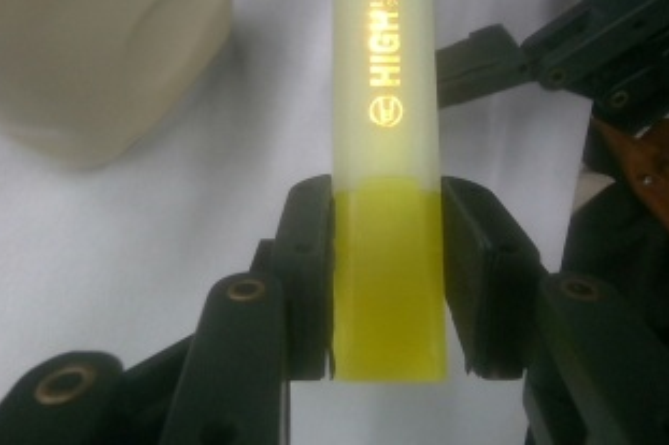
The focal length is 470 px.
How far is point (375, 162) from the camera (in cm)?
9.3
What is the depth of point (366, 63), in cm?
9.5
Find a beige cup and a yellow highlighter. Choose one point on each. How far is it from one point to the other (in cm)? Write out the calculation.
Beige cup: at (61, 22), depth ~ 8.8 cm
Yellow highlighter: at (388, 278), depth ~ 8.8 cm
Difference in the image plane ~ 7.9 cm
Depth difference = 8.8 - 8.8 = 0.0 cm
Distance = sqrt(difference in the image plane**2 + depth difference**2) = sqrt(7.9**2 + 0.0**2) = 7.9 cm
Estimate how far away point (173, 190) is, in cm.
15.3
